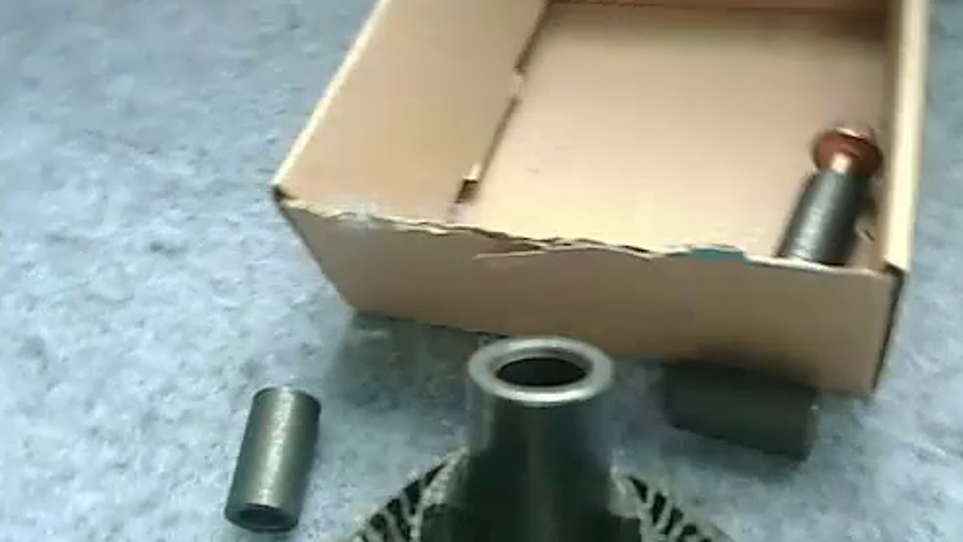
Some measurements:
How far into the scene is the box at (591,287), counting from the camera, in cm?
It's roughly 21.7 cm from the lens.

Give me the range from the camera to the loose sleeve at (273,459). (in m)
Estimated at 0.219 m.

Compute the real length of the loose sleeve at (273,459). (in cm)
I'd guess 3.6 cm.

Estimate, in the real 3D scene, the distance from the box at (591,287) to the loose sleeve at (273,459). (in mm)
I get 90 mm.

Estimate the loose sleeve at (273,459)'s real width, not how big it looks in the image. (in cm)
That'd be about 1.8 cm.

